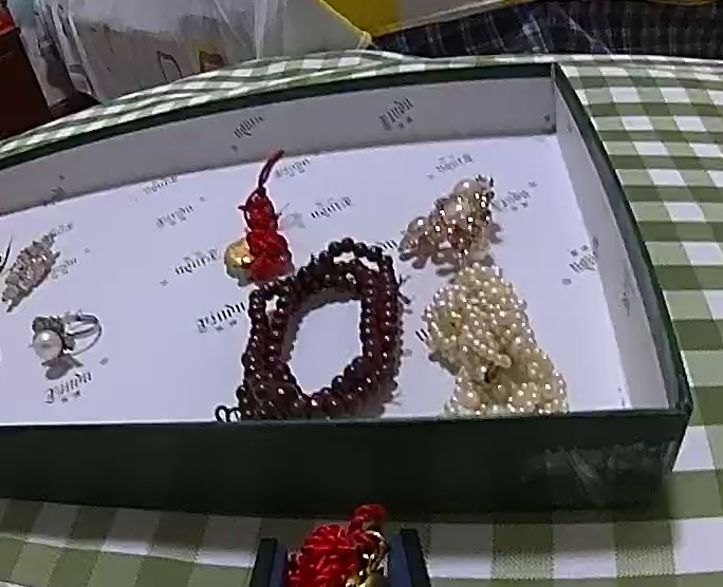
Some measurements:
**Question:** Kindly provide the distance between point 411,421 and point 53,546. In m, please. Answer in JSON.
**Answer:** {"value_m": 0.109}

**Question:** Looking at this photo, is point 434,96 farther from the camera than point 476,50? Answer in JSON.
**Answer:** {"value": false}

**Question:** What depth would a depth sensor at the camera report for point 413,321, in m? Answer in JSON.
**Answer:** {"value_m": 0.198}

